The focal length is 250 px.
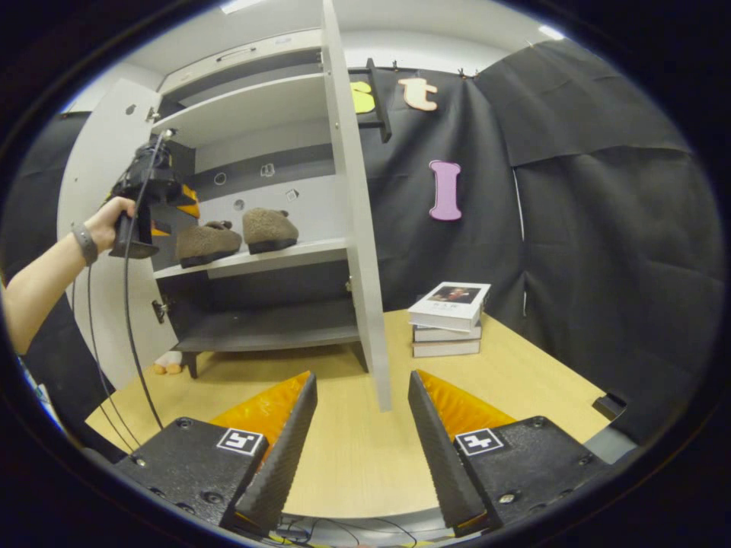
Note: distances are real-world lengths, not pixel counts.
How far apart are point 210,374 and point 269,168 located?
70.8cm

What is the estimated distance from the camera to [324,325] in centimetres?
52.5

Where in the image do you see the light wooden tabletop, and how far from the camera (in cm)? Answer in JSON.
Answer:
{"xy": [527, 380], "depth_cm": 38.9}

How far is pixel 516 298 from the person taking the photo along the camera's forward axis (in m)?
1.010

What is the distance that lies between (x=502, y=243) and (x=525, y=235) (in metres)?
0.130

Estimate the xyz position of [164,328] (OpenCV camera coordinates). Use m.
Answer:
(-0.474, 0.142, 0.417)

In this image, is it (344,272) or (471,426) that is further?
(344,272)

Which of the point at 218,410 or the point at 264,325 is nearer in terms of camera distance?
the point at 218,410

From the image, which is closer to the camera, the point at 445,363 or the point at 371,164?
the point at 445,363

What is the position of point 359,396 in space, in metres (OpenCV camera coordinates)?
(-0.012, 0.282, 0.437)

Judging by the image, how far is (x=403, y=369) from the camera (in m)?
0.530

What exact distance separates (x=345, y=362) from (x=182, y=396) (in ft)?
1.488

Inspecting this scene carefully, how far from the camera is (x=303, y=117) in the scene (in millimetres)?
586

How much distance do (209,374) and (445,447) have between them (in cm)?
69.3

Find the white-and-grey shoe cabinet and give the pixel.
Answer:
(253, 106)

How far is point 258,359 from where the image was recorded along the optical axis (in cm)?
60.3

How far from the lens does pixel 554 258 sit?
0.783 meters

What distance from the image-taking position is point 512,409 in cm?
32.6

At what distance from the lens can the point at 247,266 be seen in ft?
2.340
